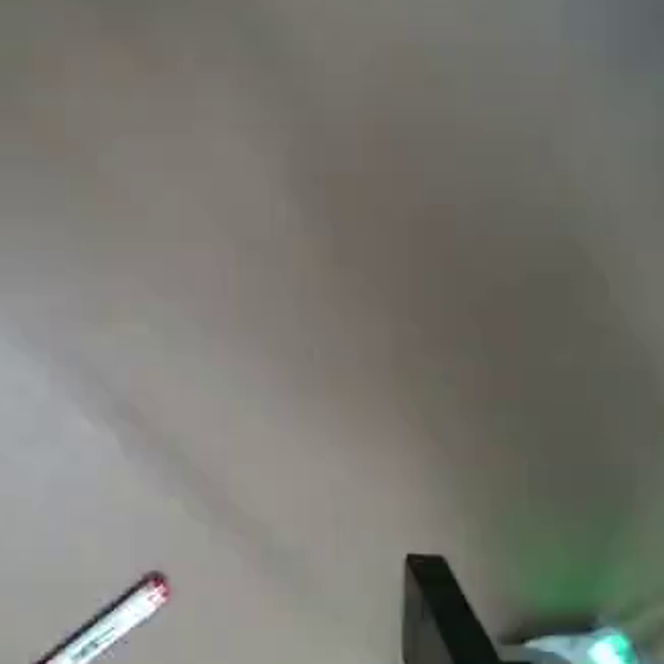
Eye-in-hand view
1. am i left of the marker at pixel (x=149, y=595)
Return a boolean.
False
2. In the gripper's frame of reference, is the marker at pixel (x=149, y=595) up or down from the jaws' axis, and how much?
You'd move 16.5 centimetres down.
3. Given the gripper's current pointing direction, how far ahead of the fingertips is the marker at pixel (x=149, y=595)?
31.1 centimetres ahead.
